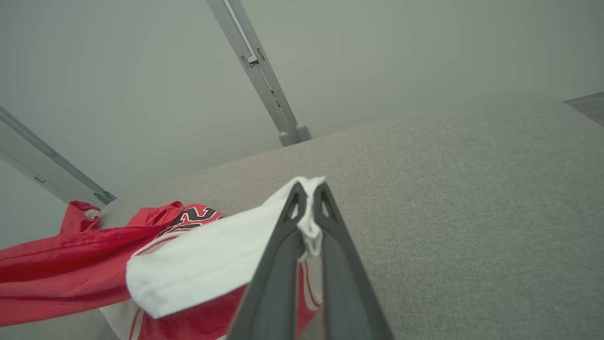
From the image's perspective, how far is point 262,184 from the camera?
1.318 ft

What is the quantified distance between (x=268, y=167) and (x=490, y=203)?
333mm

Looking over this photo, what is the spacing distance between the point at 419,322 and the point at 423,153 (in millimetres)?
211

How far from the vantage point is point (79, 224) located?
1.614 ft

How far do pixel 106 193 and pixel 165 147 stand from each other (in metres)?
0.53

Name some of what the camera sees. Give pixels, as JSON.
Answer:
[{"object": "garment", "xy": [213, 255]}]

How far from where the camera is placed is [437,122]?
36.8 centimetres

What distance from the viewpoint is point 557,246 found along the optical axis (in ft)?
0.62

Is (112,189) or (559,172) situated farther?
(112,189)

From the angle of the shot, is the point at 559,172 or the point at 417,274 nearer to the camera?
the point at 417,274

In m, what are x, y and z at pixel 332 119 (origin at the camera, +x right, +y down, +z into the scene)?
(0.105, -0.166, 0.769)

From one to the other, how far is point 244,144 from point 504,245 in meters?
0.78

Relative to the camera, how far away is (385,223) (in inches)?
10.37

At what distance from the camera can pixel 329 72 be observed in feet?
2.18

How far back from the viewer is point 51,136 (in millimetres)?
898

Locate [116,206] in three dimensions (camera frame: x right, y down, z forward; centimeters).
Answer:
(-46.8, 9.3, 57.6)

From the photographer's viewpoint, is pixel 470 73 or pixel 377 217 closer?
pixel 377 217

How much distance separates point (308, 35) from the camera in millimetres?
602
